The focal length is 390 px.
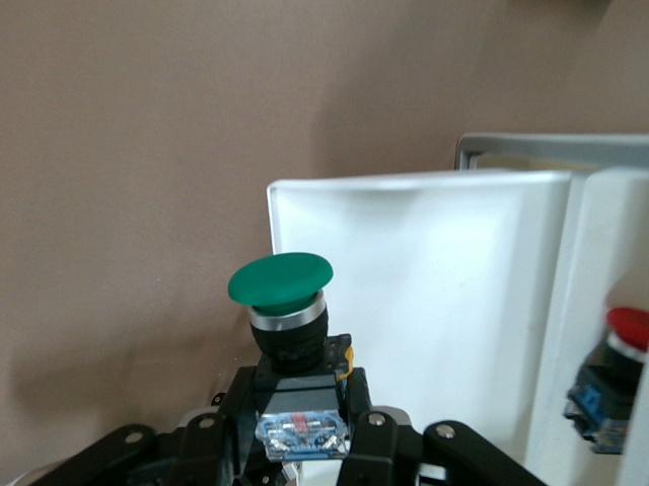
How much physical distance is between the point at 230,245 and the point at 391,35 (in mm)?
220

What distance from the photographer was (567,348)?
8.50 inches

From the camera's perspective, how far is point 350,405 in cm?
12.9

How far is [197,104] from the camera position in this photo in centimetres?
31.5

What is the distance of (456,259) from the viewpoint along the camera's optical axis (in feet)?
1.00

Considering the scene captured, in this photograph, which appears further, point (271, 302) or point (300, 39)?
point (300, 39)

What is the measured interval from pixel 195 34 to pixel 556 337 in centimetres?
32.4

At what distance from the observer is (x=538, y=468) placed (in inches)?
10.26

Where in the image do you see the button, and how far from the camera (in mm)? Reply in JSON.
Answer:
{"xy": [286, 309], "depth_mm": 140}

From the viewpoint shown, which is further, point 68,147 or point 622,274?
point 68,147

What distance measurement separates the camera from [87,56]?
299 mm

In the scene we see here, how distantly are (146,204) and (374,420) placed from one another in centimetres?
29.4

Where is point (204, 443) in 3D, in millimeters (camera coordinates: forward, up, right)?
(105, -54, -33)

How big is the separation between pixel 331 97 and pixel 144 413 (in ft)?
1.20

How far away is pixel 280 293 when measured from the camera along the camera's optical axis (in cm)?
13.7

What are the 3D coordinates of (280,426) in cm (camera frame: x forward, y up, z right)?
(14.7, -6.9, -1.8)

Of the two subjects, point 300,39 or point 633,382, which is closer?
point 633,382

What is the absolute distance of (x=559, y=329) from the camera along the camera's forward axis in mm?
216
